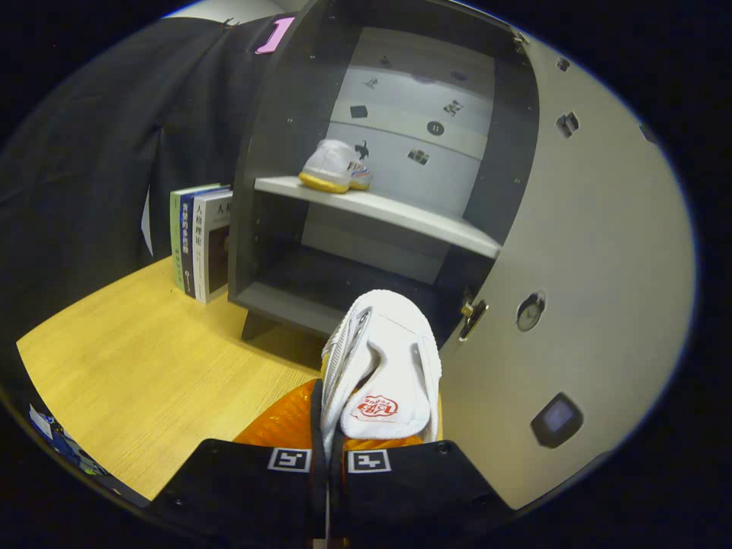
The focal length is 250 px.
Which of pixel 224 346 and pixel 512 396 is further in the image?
pixel 224 346

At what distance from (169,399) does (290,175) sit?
463 mm

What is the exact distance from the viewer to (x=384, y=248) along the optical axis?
0.562 metres

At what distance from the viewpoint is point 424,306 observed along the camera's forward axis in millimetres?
465

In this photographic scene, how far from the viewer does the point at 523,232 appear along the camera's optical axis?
0.229 m

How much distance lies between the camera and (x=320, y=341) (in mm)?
453

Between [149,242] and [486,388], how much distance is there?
1.068m

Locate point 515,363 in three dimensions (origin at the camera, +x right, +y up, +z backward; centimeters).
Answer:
(13.5, -8.6, -17.9)

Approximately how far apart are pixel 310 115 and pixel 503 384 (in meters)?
0.514

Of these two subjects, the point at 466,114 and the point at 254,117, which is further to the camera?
the point at 466,114

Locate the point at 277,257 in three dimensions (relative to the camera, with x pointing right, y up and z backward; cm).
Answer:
(-17.0, 4.0, -46.3)

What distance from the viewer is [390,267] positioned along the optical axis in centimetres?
57.8

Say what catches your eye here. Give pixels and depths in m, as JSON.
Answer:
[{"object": "wooden tabletop", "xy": [145, 366], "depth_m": 0.267}, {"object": "shoe cabinet", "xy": [374, 206], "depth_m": 0.274}]

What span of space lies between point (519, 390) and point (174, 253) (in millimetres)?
623

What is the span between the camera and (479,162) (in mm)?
455

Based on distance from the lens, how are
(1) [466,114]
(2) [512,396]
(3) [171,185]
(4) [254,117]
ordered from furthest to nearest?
(3) [171,185], (1) [466,114], (4) [254,117], (2) [512,396]

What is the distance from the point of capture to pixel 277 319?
0.333 meters

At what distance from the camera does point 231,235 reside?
0.294 meters
